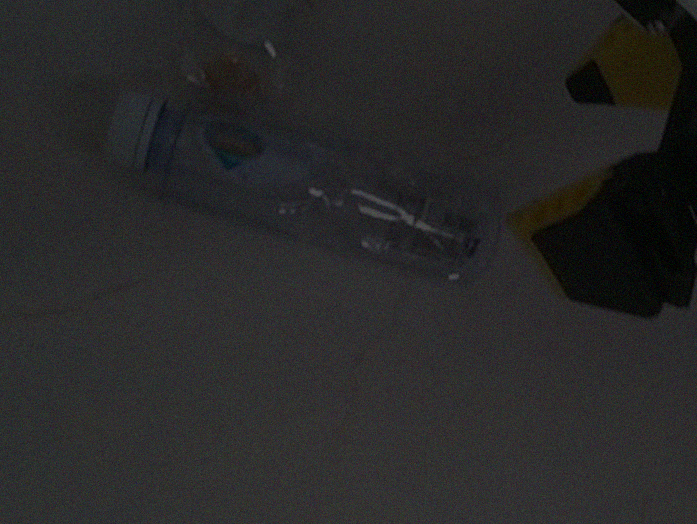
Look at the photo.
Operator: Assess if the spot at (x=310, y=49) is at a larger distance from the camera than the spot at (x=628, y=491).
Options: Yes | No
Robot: Yes
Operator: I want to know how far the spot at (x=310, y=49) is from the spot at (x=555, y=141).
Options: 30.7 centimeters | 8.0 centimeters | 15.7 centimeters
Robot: 15.7 centimeters
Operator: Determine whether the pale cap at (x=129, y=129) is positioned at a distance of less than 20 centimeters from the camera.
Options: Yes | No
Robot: No
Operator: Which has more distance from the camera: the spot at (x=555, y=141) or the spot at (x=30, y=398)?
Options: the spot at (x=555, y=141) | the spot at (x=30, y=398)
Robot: the spot at (x=555, y=141)
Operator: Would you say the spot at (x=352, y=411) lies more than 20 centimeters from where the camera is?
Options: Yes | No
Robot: Yes
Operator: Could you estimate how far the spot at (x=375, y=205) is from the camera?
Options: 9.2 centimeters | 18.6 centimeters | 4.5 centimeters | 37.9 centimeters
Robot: 37.9 centimeters
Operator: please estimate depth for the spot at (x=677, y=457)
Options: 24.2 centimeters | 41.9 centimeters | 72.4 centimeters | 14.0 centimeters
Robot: 41.9 centimeters
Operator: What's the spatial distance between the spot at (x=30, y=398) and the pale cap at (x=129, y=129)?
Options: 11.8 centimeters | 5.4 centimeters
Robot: 11.8 centimeters
